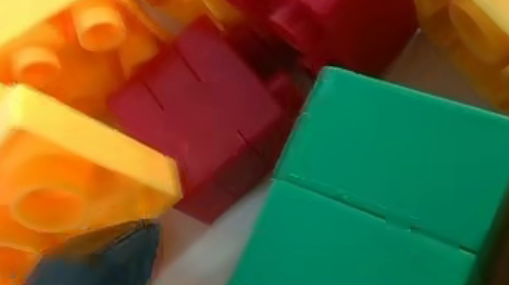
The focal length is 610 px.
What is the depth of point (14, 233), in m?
0.10
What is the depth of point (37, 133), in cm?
8.4
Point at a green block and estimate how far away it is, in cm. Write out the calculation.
Position in the image: (426, 162)
Edges: (382, 216), (427, 95)
Span in pixels = √((427 - 382)² + (216 - 95)²) = 129 px
Actual span ≈ 1.8 cm
Depth = focal length × actual span / span in pixels = 610 × 1.8 / 129 = 8.5 cm
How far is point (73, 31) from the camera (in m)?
0.11
